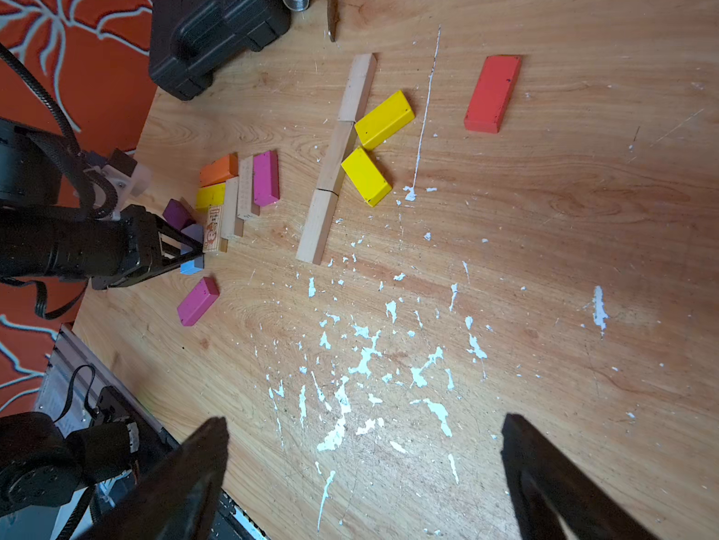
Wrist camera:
Input: right or left: where does the red block at 499,74 have to go to get to the blue block at 192,266?
Output: left
Input: From the camera's view, to reach the magenta block at 201,296, which way must the red block at 499,74 travel horizontally?
Output: left
Input: In this wrist-camera image, is the red block at 499,74 farther from the camera than the magenta block at 201,296 or closer to it?
Output: closer
